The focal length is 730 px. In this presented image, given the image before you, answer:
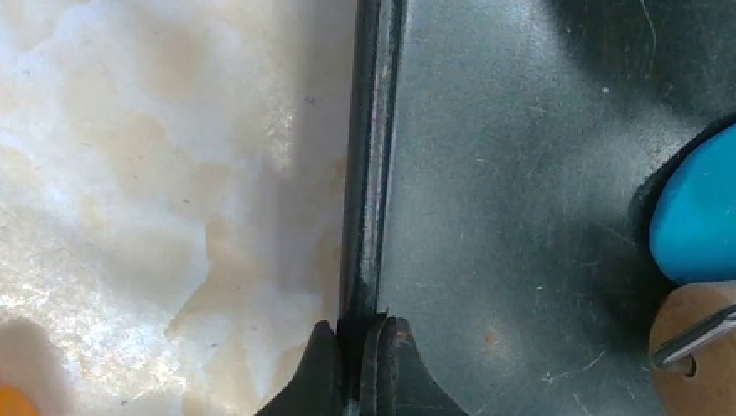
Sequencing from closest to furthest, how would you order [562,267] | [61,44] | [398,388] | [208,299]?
[398,388] < [61,44] < [208,299] < [562,267]

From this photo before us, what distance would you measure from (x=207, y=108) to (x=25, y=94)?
32 millimetres

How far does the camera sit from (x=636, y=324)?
19.3 cm

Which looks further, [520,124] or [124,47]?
[520,124]

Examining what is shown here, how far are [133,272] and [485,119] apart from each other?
8.1cm

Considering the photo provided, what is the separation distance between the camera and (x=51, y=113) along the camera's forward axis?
134 mm

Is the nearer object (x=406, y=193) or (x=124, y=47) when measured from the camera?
(x=124, y=47)

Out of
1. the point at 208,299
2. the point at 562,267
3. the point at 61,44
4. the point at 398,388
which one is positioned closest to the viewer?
the point at 398,388

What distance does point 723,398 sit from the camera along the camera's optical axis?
0.547ft

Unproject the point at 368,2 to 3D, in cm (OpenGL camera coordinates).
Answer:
(0.0, 3.8, -13.8)

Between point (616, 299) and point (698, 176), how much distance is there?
3.7 centimetres

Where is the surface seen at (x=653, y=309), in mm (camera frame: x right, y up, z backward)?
(77, -27, -193)

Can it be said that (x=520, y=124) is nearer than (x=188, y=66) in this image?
No

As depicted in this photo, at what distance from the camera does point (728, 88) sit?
0.577 feet

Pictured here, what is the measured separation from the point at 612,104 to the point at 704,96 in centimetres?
2.6

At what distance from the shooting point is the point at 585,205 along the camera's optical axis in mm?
175

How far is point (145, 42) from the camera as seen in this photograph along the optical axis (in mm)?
134

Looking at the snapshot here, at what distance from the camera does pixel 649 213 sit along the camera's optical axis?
0.596 ft

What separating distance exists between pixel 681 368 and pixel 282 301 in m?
0.102

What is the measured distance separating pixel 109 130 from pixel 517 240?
0.094m

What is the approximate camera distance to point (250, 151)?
14.8cm

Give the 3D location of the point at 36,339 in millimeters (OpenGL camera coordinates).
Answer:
(-68, -27, -147)

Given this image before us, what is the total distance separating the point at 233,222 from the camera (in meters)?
0.151
